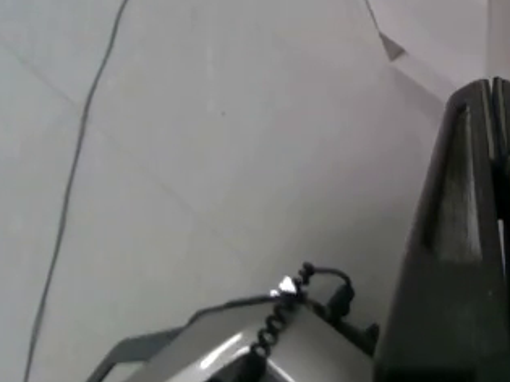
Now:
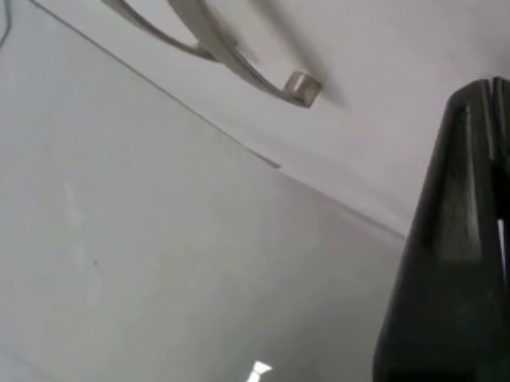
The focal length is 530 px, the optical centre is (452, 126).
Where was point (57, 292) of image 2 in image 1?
[188, 132]
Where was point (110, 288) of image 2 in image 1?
[233, 138]
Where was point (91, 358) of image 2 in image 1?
[211, 191]
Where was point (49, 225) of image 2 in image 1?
[187, 77]
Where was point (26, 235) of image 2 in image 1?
[168, 82]
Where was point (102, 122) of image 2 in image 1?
out of view
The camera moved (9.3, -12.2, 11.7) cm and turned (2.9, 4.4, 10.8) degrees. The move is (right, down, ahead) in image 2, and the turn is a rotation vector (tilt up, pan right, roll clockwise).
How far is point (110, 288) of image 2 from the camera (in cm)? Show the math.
In image 1: (233, 138)
Lens distortion: small
With the camera's turn undone = (233, 138) rotated by (-2.9, -4.4, -10.8) degrees = (192, 212)
Disparity in x = 192 - 110 = 82 px
Pixels from centre = 192 - 452 = -260 px
Depth = (focal length · move right - pixels from centre · move ahead) / disparity = (530 · 9.3 - (-260) · 11.7) / 82 = (4929 - (-3042)) / 82 = 7971 / 82 = 97.2 cm
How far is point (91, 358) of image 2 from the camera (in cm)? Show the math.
In image 1: (211, 191)
Lens distortion: small
With the camera's turn undone = (211, 191) rotated by (-2.9, -4.4, -10.8) degrees = (178, 272)
Disparity in x = 178 - 91 = 87 px
Pixels from centre = 178 - 452 = -274 px
Depth = (focal length · move right - pixels from centre · move ahead) / disparity = (530 · 9.3 - (-274) · 11.7) / 87 = (4929 - (-3205.8)) / 87 = 8134.8 / 87 = 93.5 cm
